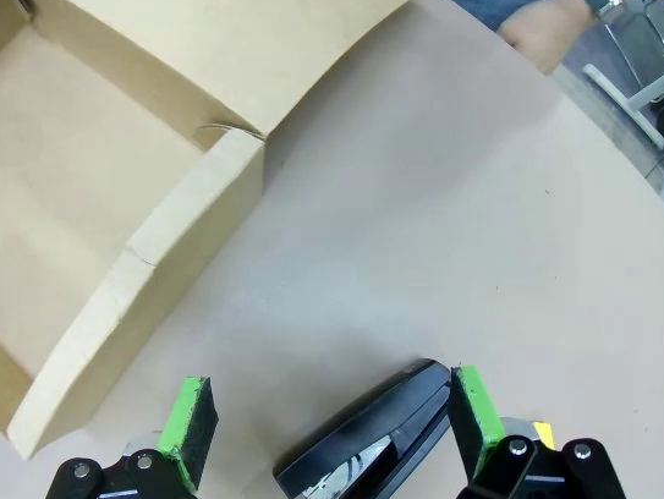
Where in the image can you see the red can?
red can not found

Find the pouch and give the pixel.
not in the image

